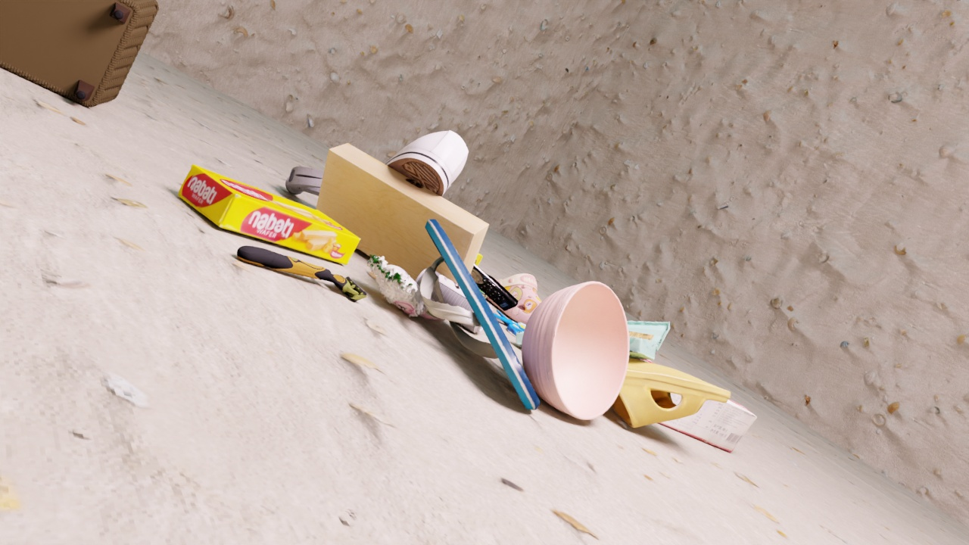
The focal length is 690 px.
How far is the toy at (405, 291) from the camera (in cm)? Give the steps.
Edge pixels: (369, 257), (434, 318)
Physical span ≈ 10.6 cm
Span in the image = √((434 - 369)² + (318 - 257)²) = 89 px
Depth = focal length × physical span / span in the image = 690 × 10.6 / 89 = 82.2 cm
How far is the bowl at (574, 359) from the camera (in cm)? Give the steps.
Edge pixels: (584, 282), (584, 420)
Physical span ≈ 15.6 cm
Span in the image = 420 - 282 = 138 px
Depth = focal length × physical span / span in the image = 690 × 15.6 / 138 = 78.0 cm
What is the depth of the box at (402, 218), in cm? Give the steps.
Edge pixels: (323, 175), (474, 262)
Physical span ≈ 26.0 cm
Span in the image = √((474 - 323)² + (262 - 175)²) = 174 px
Depth = focal length × physical span / span in the image = 690 × 26.0 / 174 = 103.1 cm
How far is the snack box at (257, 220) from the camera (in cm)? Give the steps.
Edge pixels: (180, 187), (354, 250)
Physical span ≈ 21.9 cm
Span in the image = √((354 - 180)² + (250 - 187)²) = 185 px
Depth = focal length × physical span / span in the image = 690 × 21.9 / 185 = 81.7 cm
